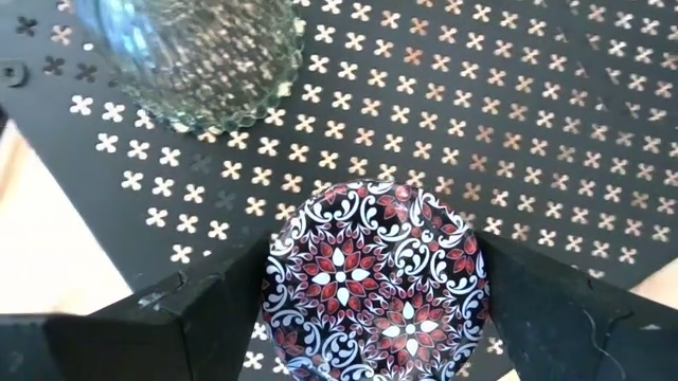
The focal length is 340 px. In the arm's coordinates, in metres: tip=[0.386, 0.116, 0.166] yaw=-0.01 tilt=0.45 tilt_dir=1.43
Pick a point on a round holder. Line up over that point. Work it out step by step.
Round holder: pixel (377, 280)
Spot straight below the gripper: (373, 254)
Offset right in the image ≈ -0.001 m
Offset up in the image ≈ -0.006 m
Image right, in the arm's axes = (cos(yaw), sin(yaw)) = (cos(-0.01), sin(-0.01)) = (1.000, -0.010)
Image up, in the arm's axes = (-sin(yaw), cos(yaw)) = (0.010, 1.000)
Move = offset right × image right + offset up × image up = -0.001 × (1.000, -0.010) + (-0.006) × (0.010, 1.000) = (-0.001, -0.006) m
New position = tip + move = (0.386, 0.116) + (-0.001, -0.006) = (0.385, 0.110) m
Length of the move = √((-0.001)² + (-0.006)²) = 0.006 m
Lined up to begin with (within 0.02 m)? 0.006 < 0.02, so yes
